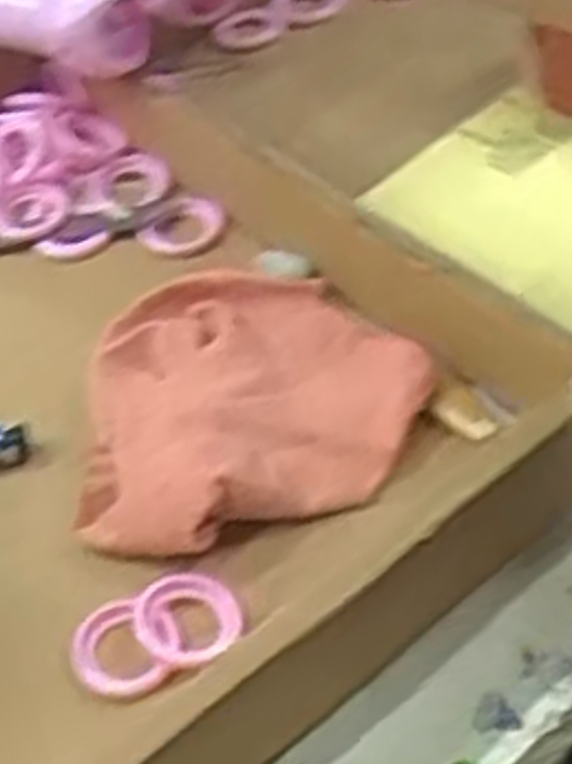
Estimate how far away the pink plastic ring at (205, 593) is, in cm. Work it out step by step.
Endpoints: (130, 621), (244, 621)
Actual size ≈ 4.0 cm
Apparent size = 244 - 130 = 114 px
Focal length ≈ 1370 px
Distance from the camera = focal length * actual size / apparent size = 1370 * 4.0 / 114 = 48.1 cm
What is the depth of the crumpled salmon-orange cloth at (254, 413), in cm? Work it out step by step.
Endpoints: (88, 390), (434, 390)
Actual size ≈ 13.8 cm
Apparent size = 434 - 88 = 346 px
Distance from the camera = focal length * actual size / apparent size = 1370 * 13.8 / 346 = 54.6 cm
